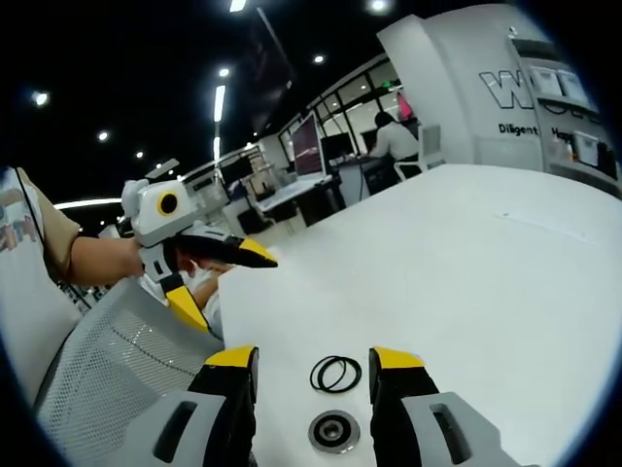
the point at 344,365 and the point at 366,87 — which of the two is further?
the point at 366,87

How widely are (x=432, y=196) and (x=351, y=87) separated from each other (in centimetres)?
363.0

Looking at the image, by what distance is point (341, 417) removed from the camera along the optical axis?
0.413 ft

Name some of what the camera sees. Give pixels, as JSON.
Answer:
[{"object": "rings", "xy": [335, 374]}, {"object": "wheel", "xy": [332, 430]}]

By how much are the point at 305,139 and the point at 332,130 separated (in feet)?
12.122

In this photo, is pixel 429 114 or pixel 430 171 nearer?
pixel 430 171

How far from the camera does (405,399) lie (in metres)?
0.055

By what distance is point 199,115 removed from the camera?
249.0 cm

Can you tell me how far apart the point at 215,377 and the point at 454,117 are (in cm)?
245.1

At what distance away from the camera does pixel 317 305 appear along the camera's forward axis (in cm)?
30.4

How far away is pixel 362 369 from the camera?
0.183m

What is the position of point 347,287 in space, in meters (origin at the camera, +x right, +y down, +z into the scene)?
(0.053, 0.063, 0.316)

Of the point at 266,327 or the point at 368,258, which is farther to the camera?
the point at 368,258

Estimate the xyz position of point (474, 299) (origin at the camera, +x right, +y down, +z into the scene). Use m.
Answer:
(0.203, 0.065, 0.195)

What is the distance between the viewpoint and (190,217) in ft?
0.731

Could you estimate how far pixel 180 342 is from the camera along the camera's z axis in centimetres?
22.5

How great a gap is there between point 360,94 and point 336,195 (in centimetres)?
332.8

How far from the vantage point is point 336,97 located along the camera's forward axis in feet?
10.706
